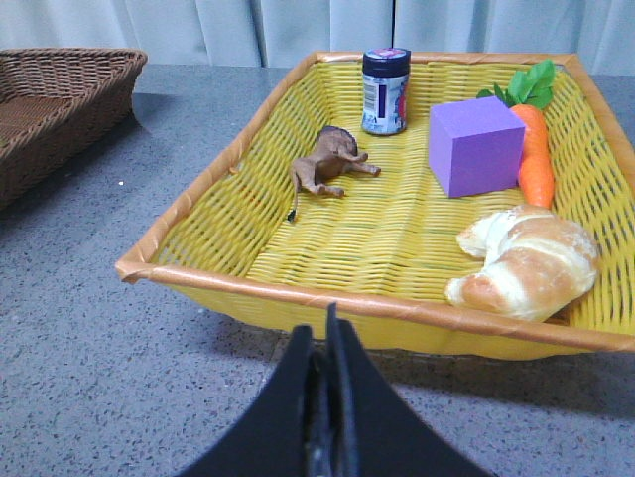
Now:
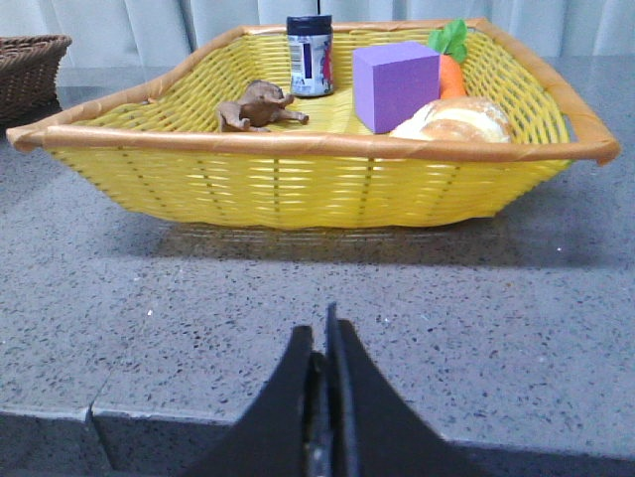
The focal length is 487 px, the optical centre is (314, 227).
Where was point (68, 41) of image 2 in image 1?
[144, 59]
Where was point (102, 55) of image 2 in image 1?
[172, 51]
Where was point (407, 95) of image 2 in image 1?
[486, 165]
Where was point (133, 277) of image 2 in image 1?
[221, 384]
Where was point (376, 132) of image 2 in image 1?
[450, 197]
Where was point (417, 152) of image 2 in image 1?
[505, 334]
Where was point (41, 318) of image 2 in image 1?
[144, 429]
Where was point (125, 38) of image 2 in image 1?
[195, 37]
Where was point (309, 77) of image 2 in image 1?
[382, 116]
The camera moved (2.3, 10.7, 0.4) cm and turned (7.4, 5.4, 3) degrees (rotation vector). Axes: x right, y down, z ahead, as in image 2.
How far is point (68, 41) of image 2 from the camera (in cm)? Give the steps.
Match in image 1: (144, 59)
Lens distortion: small
Corrected for the turn = (144, 59) rotated by (-7.4, -5.4, -3) degrees = (90, 132)
Parallax in y = 132 - 41 = 91 px
Pixels from centre = 132 - 227 = -95 px
Depth = (focal length · move down - pixels from centre · move ahead) / parallax = (487 · 10.7 - (-95) · 0.4) / 91 = (5210.9 - (-38)) / 91 = 5248.9 / 91 = 57.7 cm
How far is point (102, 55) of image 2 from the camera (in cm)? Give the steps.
Match in image 1: (172, 51)
Lens distortion: small
Corrected for the turn = (172, 51) rotated by (-7.4, -5.4, -3) degrees = (119, 124)
Parallax in y = 124 - 55 = 69 px
Pixels from centre = 124 - 227 = -103 px
Depth = (focal length · move down - pixels from centre · move ahead) / parallax = (487 · 10.7 - (-103) · 0.4) / 69 = (5210.9 - (-41.2)) / 69 = 5252.1 / 69 = 76.1 cm
